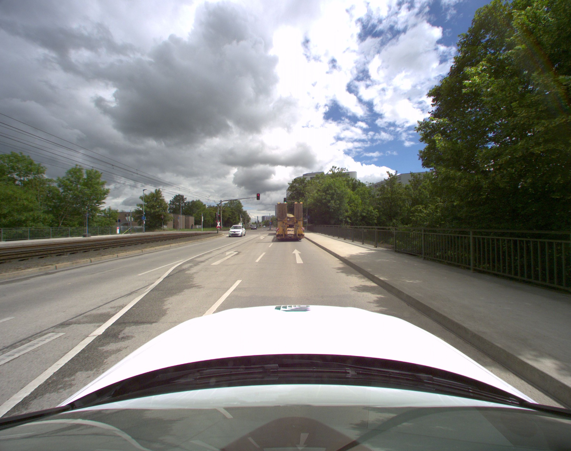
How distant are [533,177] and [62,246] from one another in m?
22.9

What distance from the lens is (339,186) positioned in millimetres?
34992

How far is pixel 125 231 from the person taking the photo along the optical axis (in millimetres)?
38812

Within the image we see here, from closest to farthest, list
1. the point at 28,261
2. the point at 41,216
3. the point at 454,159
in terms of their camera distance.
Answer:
the point at 454,159 → the point at 28,261 → the point at 41,216

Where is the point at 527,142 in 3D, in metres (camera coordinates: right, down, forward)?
(4.26, -1.45, 3.81)

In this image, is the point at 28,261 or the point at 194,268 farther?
the point at 28,261

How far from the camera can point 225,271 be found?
281 inches

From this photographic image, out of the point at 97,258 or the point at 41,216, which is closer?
the point at 97,258

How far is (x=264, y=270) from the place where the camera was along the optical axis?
24.1ft

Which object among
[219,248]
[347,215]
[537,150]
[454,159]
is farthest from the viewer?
[347,215]

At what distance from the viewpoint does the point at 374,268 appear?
21.8ft

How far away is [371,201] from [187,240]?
35975mm

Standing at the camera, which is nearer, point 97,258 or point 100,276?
point 100,276

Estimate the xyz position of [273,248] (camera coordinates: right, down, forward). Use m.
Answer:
(-1.06, 1.56, 13.69)

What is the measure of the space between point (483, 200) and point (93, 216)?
42192 millimetres

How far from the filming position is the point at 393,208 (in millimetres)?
40371

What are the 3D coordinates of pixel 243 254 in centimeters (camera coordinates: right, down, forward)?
(-241, 157, 1118)

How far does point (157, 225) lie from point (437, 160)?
2080 inches

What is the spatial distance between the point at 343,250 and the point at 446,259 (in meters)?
4.55

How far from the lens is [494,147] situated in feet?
15.0

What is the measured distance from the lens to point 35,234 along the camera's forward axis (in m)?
23.2

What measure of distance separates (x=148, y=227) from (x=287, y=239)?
4012 centimetres

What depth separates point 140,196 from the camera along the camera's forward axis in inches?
1850
